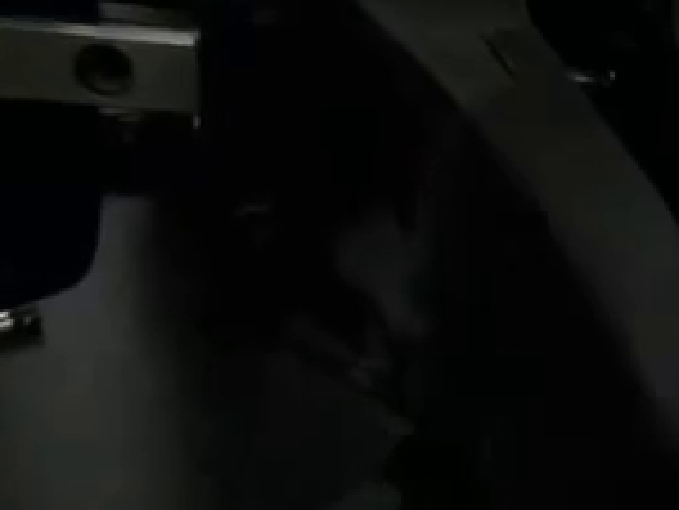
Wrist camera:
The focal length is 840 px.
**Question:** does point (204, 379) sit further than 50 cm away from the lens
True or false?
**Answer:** false

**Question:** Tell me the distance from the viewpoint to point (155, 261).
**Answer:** approximately 45.6 cm

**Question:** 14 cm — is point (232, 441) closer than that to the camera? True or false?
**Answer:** false

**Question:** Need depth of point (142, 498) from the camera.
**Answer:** approximately 31.1 cm

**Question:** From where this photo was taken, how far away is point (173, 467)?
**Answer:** approximately 32.5 cm

